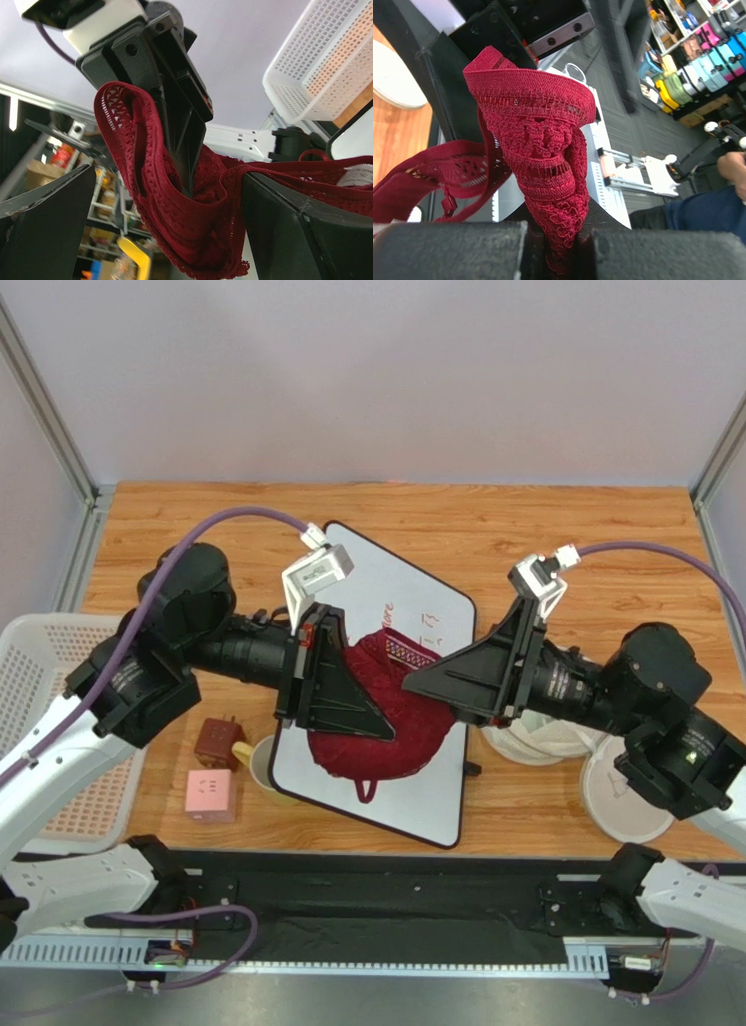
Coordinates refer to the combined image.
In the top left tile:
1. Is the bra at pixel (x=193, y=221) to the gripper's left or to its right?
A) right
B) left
A)
